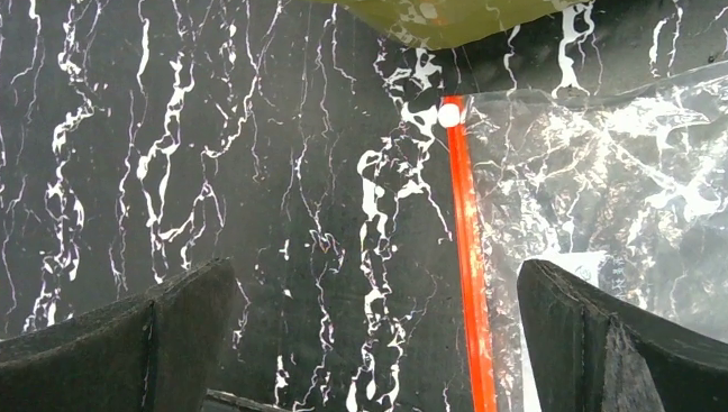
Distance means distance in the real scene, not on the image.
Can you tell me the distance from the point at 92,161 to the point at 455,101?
1.134 ft

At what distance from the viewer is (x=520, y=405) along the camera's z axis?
32.7 cm

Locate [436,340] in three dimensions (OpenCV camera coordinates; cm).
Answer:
(5.3, 9.8, 34.9)

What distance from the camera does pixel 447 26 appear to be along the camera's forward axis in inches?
10.68

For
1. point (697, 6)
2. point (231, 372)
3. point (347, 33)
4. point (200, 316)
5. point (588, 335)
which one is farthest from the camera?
point (231, 372)

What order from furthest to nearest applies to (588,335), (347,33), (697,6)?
(347,33)
(697,6)
(588,335)

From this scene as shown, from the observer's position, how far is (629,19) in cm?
29.5

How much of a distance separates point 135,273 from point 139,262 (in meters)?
0.01

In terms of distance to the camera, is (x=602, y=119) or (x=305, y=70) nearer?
(x=602, y=119)

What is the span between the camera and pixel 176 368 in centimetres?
11.3

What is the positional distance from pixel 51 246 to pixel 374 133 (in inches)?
13.92

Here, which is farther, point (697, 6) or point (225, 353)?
point (225, 353)

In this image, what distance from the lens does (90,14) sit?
18.39 inches

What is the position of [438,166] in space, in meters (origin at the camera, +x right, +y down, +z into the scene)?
(0.054, -0.028, 0.345)

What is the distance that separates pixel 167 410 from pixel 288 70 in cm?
32.0

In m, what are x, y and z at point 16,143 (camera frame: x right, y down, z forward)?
(-0.345, -0.063, 0.510)

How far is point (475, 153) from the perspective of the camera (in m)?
0.33

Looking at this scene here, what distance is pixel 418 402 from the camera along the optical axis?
1.168ft

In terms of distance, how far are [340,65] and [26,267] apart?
38.8 cm

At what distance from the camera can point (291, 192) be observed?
392 mm

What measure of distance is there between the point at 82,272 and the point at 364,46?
0.34m

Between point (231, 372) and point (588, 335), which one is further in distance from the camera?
point (231, 372)

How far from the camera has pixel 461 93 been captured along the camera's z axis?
1.107 feet
